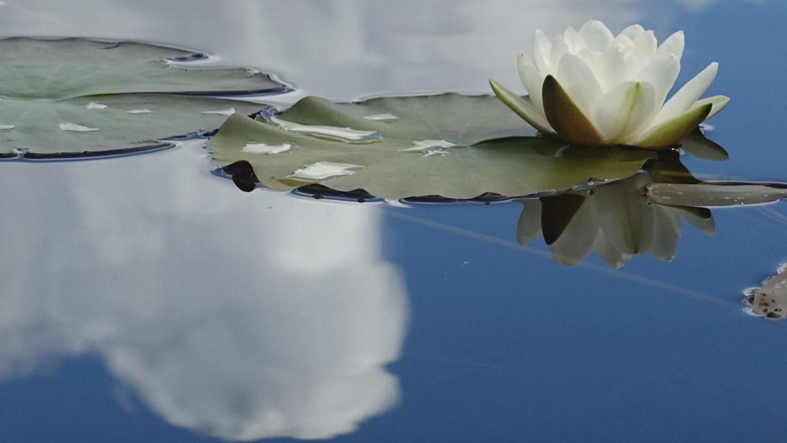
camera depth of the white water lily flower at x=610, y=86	75.7 cm
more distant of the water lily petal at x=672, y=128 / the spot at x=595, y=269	the water lily petal at x=672, y=128
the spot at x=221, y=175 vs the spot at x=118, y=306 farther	the spot at x=221, y=175
